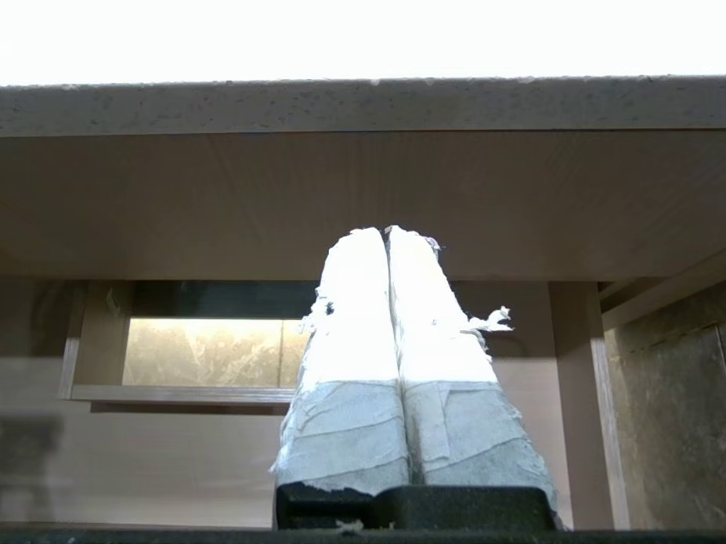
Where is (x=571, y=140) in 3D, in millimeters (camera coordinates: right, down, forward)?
(105, -66, 258)

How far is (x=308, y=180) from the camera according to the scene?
30.5 cm

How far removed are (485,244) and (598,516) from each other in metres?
0.377

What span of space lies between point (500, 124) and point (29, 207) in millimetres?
311

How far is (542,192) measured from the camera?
1.049ft

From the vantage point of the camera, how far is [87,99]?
21.0cm

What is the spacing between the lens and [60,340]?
0.696m

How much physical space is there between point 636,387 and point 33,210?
0.733 meters

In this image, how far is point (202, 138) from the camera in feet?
0.847

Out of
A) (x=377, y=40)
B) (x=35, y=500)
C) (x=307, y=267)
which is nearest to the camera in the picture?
(x=377, y=40)

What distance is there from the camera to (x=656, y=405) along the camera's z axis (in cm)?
65.7

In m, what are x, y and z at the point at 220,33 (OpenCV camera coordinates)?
(-0.060, -0.101, 0.211)

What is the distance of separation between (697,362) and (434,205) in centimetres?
43.6

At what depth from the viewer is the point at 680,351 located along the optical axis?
61.2cm

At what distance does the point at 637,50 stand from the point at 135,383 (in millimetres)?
700

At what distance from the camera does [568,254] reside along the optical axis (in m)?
0.442

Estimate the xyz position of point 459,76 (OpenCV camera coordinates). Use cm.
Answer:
(3.9, -7.8, 20.4)

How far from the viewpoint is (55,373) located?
2.243 feet

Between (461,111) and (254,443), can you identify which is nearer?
(461,111)

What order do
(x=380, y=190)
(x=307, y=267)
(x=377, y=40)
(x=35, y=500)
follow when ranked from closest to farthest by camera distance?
(x=377, y=40) → (x=380, y=190) → (x=307, y=267) → (x=35, y=500)

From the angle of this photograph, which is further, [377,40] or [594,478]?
[594,478]

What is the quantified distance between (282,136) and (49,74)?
104mm

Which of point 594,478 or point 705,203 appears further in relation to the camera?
point 594,478
